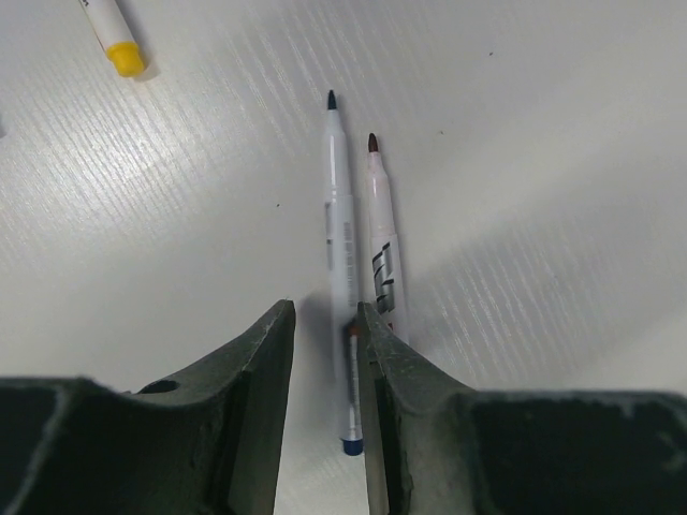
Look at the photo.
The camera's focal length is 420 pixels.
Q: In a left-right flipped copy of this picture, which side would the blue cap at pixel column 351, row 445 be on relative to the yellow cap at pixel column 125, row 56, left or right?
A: Left.
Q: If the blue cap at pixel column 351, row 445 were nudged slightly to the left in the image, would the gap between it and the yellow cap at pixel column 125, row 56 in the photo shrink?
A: Yes.
